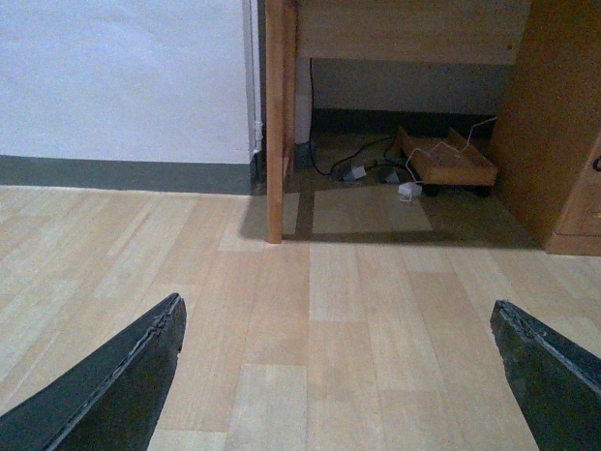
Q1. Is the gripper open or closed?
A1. It is open.

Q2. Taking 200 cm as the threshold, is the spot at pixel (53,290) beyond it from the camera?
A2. no

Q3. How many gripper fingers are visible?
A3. Two gripper fingers are visible.

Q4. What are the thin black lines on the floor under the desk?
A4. Electrical cables.

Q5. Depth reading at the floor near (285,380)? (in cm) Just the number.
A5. 67.6

